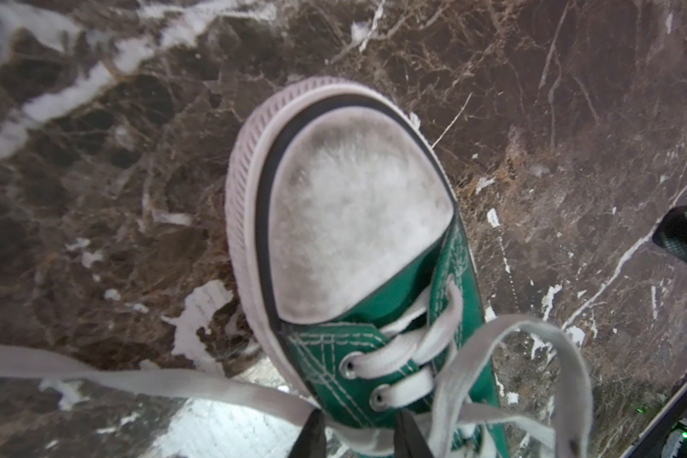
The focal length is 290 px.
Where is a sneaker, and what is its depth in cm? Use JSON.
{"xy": [356, 272], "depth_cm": 8.5}
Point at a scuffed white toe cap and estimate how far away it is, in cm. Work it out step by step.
Location: (362, 204)
Opposite edges: (269, 265), (418, 145)
Apparent size = sqrt((418 - 269)**2 + (265 - 145)**2) = 191 px
Real size ~ 5.7 cm
Distance from the camera = focal length * real size / apparent size = 290 * 5.7 / 191 = 8.7 cm
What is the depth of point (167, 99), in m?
0.092
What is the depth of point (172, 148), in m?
0.095
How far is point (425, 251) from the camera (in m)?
0.097
